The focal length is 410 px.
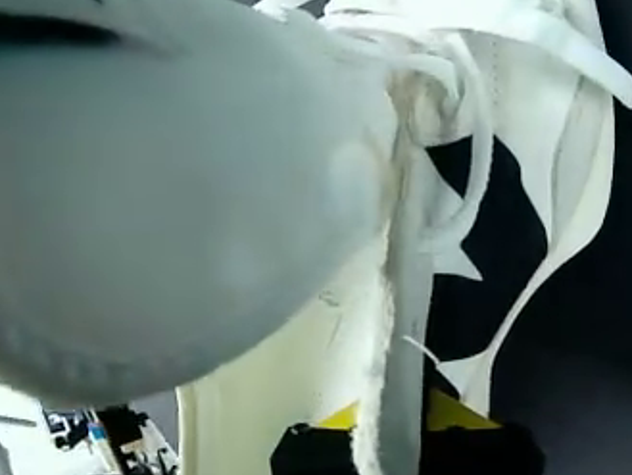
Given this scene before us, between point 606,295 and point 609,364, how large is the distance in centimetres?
3.3

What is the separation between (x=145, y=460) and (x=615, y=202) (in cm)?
519.2

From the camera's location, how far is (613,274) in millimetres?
131

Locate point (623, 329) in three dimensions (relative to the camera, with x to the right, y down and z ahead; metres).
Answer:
(0.126, 0.040, 0.129)

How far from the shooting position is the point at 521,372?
166 millimetres

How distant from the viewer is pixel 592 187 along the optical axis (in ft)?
0.364

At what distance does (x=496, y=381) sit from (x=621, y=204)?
0.344 ft

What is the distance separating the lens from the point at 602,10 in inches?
4.65

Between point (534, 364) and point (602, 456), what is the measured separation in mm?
62

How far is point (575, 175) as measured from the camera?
0.366 feet

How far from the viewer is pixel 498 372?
0.175m

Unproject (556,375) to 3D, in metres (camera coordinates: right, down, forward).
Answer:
(0.108, 0.065, 0.154)

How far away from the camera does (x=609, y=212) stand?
0.427ft

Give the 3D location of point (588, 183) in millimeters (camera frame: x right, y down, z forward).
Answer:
(89, -19, 111)

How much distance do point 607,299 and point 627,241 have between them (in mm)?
26

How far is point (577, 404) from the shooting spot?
5.76 inches

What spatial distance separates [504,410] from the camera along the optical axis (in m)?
0.175
